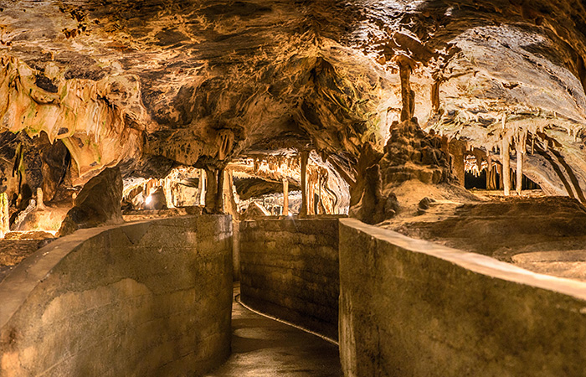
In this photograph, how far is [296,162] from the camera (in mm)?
16406

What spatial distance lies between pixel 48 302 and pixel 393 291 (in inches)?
79.2

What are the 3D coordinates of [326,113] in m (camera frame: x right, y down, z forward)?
(0.85, -1.93, 11.30)

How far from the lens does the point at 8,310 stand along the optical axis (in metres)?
2.31

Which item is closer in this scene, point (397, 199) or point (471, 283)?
point (471, 283)

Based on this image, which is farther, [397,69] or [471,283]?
[397,69]

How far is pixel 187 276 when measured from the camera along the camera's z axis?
15.2 ft

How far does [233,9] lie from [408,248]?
488 cm

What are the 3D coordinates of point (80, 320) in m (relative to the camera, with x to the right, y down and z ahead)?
(-1.42, 0.88, 2.94)

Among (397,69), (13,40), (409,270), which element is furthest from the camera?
(397,69)

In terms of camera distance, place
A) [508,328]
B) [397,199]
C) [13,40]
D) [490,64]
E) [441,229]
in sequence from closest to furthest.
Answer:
[508,328] → [441,229] → [397,199] → [13,40] → [490,64]

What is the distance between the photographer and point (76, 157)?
32.8 feet

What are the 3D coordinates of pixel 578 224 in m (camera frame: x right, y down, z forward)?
(2.21, 0.27, 3.38)

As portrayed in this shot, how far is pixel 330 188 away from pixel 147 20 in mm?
11507

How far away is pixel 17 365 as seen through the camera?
2.31 metres

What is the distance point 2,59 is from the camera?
21.5 ft

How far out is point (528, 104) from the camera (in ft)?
29.5

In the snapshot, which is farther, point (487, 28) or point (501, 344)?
point (487, 28)

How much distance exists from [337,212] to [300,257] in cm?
967

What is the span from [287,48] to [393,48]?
1.95m

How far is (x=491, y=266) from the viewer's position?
158 cm

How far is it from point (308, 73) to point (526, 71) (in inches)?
180

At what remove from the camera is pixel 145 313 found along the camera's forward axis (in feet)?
12.7
